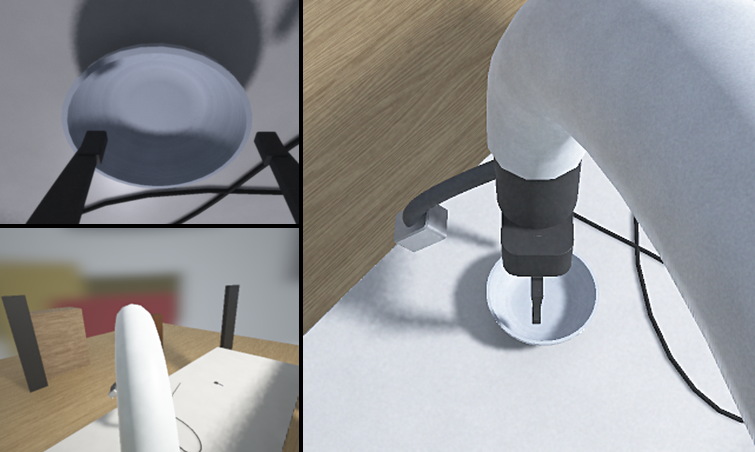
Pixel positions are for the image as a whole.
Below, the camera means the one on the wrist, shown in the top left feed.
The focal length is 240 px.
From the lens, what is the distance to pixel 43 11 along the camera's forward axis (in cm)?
12.6

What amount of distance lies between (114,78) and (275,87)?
0.102 m

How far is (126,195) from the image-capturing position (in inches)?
9.05

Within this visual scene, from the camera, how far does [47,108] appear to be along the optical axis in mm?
166

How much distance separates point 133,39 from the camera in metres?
0.133

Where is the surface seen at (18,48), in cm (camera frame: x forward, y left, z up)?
(14.0, 7.4, 3.6)

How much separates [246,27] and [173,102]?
0.198 feet

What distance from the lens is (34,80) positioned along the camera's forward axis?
0.500 ft

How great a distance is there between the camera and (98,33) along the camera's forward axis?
132mm

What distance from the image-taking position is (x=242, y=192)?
21.4 cm

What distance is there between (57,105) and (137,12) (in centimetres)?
8.3

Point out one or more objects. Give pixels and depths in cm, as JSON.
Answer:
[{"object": "bowl", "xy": [159, 115], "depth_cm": 16.0}]

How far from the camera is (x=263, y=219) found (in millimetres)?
253

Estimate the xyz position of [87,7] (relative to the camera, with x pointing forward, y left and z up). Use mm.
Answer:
(124, 31, 53)
